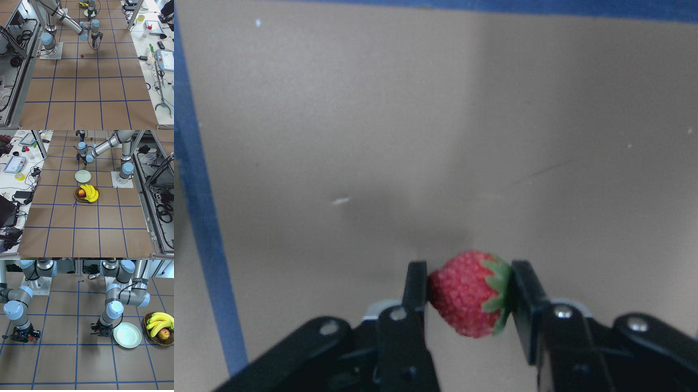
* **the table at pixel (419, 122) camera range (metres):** 0.140
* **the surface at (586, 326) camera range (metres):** 0.106
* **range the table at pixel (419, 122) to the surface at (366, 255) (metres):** 0.060
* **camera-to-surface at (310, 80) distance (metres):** 0.129
